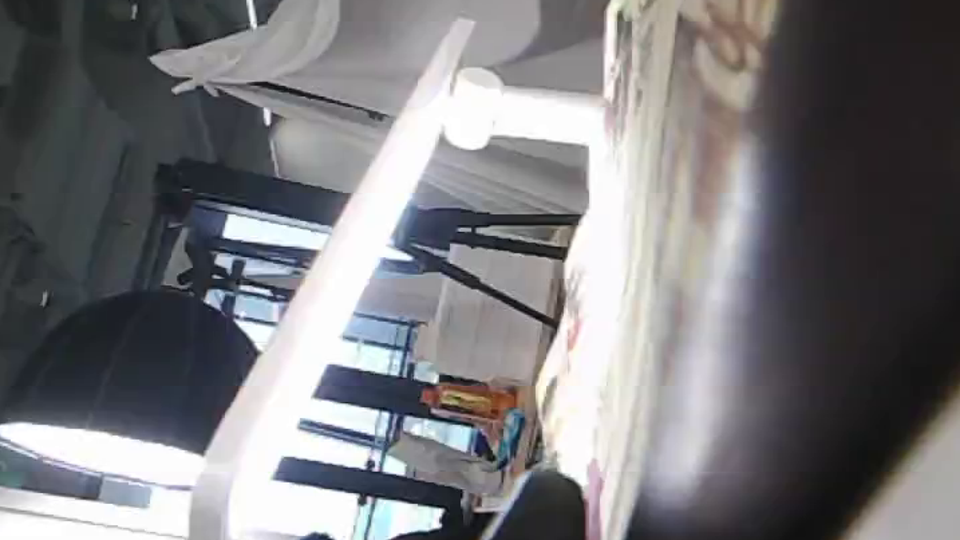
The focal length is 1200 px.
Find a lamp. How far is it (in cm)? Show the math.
Position in the image: (131, 377)
Endpoints: (85, 470), (173, 291)
Size in pixels = √((173 − 85)² + (470 − 291)²) = 199 px
Physical size ≈ 56.9 cm
Distance = focal length × physical size ÷ size in pixels = 1200 × 56.9 ÷ 199 = 343.1 cm
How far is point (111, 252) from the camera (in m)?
5.067
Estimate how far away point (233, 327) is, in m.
3.548
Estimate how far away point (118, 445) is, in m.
3.351
